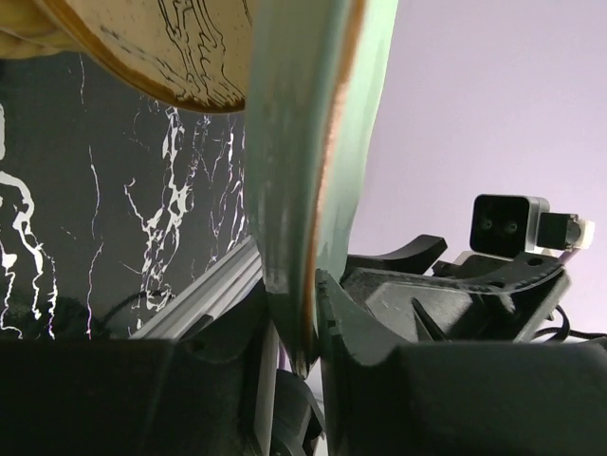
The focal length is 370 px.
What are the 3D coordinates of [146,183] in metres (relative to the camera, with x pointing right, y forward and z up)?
(-0.109, 0.253, 0.033)

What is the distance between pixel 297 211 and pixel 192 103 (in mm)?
45

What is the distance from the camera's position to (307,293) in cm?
9.7

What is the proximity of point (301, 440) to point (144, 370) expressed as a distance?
0.30m

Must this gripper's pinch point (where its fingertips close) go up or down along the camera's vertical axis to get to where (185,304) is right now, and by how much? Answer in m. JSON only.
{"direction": "down", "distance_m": 0.053}

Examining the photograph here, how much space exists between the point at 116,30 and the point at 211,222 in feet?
0.99

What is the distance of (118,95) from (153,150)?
0.05m

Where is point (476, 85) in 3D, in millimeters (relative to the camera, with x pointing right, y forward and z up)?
(219, 468, 185)

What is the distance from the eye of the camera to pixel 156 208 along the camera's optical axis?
27.4 centimetres

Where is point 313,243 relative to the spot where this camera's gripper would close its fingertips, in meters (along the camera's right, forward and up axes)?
(0.004, -0.060, 0.016)

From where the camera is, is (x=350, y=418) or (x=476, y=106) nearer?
(x=350, y=418)

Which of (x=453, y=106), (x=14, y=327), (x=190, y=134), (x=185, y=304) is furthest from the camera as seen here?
(x=453, y=106)

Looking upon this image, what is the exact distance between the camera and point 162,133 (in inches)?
10.11

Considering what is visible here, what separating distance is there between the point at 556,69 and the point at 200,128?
43.1 centimetres

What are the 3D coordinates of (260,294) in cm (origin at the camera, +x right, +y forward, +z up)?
(-1.3, 11.1, -1.9)

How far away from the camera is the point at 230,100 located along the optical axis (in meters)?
0.11

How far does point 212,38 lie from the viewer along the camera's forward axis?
0.11 meters

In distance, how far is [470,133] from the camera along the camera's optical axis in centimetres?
48.8

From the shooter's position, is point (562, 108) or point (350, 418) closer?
point (350, 418)

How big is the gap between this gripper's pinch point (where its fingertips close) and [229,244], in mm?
308

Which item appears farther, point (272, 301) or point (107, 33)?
point (272, 301)

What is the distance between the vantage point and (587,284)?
0.50m

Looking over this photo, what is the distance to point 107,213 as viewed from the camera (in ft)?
0.73

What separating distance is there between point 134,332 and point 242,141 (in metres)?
0.22

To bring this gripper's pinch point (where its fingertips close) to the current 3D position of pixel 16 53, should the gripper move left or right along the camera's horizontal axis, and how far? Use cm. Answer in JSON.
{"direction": "left", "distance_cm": 7.6}

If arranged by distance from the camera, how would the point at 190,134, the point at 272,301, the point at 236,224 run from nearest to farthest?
1. the point at 272,301
2. the point at 190,134
3. the point at 236,224

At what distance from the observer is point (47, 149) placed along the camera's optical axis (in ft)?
0.56
